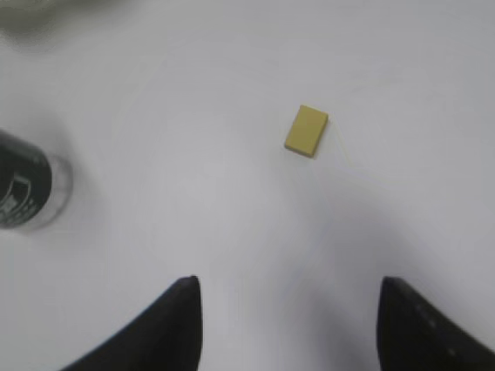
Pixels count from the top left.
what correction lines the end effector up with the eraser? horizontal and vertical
1.5 centimetres right, then 1.1 centimetres up
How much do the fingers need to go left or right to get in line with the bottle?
15.1 centimetres left
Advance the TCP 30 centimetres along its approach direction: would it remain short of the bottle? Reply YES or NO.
NO
